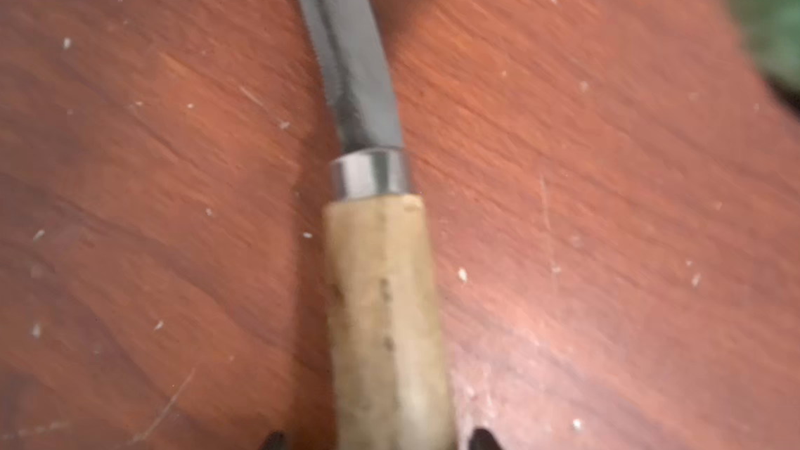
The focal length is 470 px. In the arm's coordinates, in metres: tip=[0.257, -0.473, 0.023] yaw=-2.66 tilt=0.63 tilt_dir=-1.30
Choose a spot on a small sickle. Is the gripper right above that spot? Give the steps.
Small sickle: at (379, 299)
Going straight down, the gripper lands at: (383, 447)
Offset right in the picture ≈ -0.002 m
Offset up in the picture ≈ 0.028 m
Picture right, in the arm's axes = (cos(yaw), sin(yaw)) = (cos(-2.66), sin(-2.66)) = (-0.886, -0.463)
Picture up, in the arm's axes = (-sin(yaw), cos(yaw)) = (0.463, -0.886)
Move = offset right × picture right + offset up × picture up = -0.002 × (-0.886, -0.463) + 0.028 × (0.463, -0.886) = (0.015, -0.024) m
New position = tip + move = (0.257, -0.473) + (0.015, -0.024) = (0.272, -0.497) m
Length of the move = √(0.015² + (-0.024)²) = 0.028 m
Lined up (within 0.02 m)? 0.028 ≥ 0.02, so no
